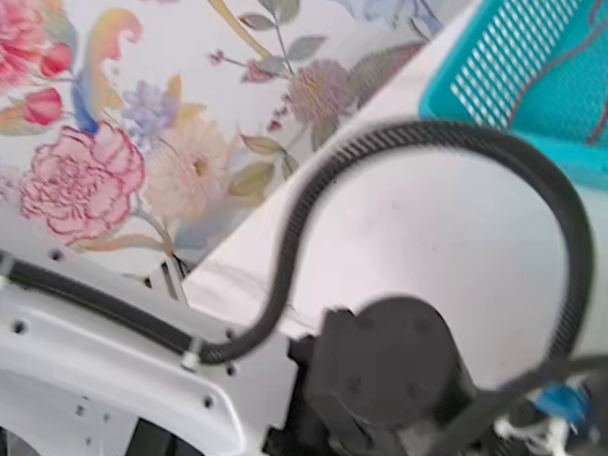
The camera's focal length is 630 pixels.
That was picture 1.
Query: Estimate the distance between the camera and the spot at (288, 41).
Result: About 79.4 centimetres
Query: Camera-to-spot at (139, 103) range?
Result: About 77.1 centimetres
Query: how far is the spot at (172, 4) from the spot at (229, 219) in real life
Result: About 28.5 centimetres
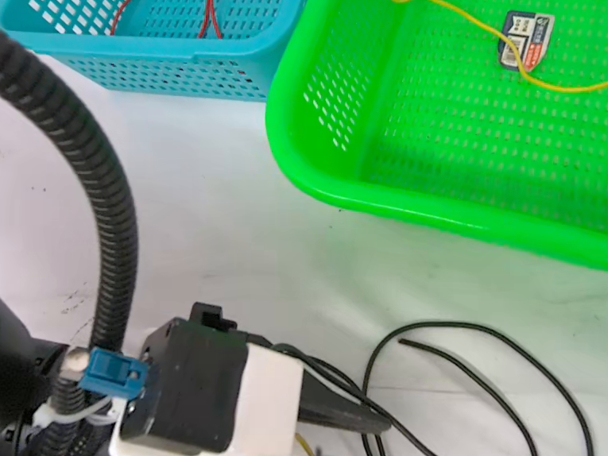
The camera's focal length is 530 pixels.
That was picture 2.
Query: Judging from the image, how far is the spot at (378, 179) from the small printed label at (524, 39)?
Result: About 15.1 centimetres
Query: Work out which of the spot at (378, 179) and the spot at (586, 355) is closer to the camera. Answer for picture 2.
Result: The spot at (586, 355)
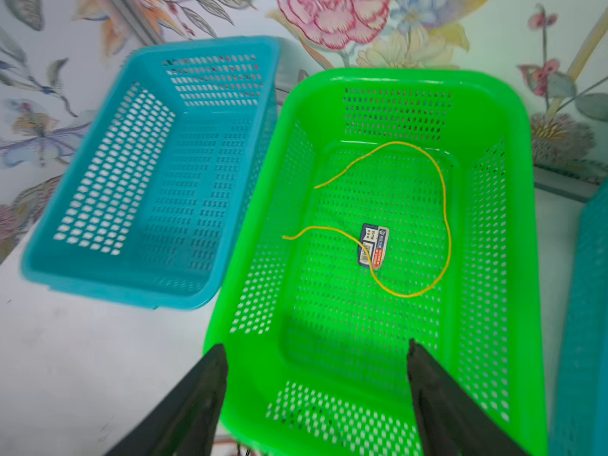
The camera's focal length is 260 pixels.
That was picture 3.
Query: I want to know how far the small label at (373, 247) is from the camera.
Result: About 31.8 centimetres
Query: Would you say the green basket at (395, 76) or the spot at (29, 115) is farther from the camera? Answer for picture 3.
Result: The spot at (29, 115)
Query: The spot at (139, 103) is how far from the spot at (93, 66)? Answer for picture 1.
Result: About 6.4 centimetres
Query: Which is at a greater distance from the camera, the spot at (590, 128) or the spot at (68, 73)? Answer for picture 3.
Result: The spot at (68, 73)
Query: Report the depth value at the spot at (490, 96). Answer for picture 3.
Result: About 26.0 centimetres
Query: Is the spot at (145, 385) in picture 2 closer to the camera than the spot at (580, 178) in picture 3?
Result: Yes
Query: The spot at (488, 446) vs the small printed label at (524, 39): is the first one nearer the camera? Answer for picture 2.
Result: Yes
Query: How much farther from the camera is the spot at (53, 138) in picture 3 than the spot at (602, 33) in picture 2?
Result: 12.7 centimetres
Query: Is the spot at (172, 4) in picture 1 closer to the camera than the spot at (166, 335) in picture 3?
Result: No
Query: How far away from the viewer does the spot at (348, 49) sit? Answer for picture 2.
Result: About 36.0 centimetres
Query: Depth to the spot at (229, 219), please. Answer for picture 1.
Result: About 89.5 centimetres
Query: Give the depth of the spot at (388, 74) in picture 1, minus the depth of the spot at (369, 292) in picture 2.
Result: 50.9 centimetres
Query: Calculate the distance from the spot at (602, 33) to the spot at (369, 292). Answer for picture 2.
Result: About 24.8 centimetres
